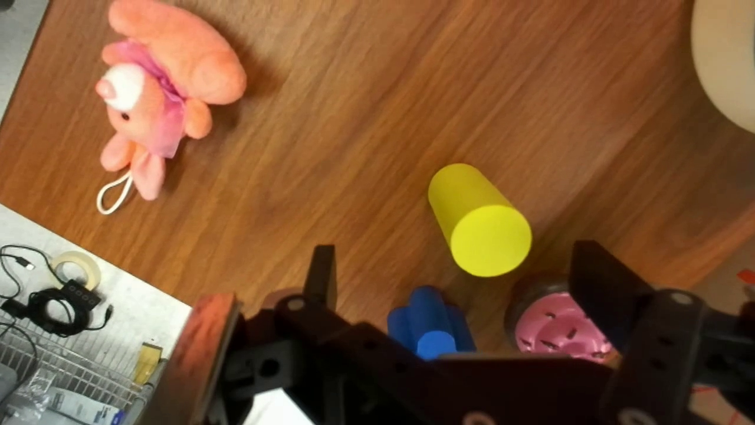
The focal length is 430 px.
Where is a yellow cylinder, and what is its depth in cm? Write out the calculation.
Location: (486, 229)
Endpoints: (449, 246), (502, 195)
Size in pixels = √((502 - 449)² + (246 - 195)²) = 74 px
Actual size ≈ 2.7 cm
Distance = focal length × actual size / size in pixels = 430 × 2.7 / 74 = 15.7 cm
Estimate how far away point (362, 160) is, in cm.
21.4
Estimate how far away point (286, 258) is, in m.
0.234
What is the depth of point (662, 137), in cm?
20.9
